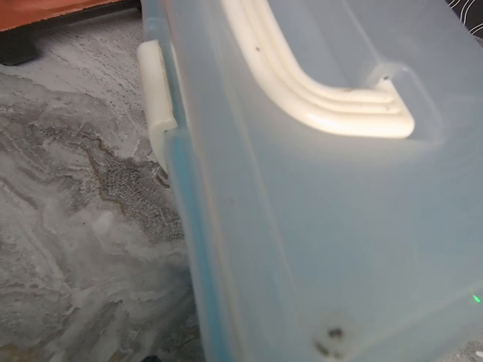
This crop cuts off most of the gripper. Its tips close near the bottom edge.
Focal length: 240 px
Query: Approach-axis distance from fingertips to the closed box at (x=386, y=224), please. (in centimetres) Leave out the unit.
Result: 1.3
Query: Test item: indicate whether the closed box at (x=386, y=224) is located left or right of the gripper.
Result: right
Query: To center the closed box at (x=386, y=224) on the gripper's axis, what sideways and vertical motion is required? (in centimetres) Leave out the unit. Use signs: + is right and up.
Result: 3.9, 4.2
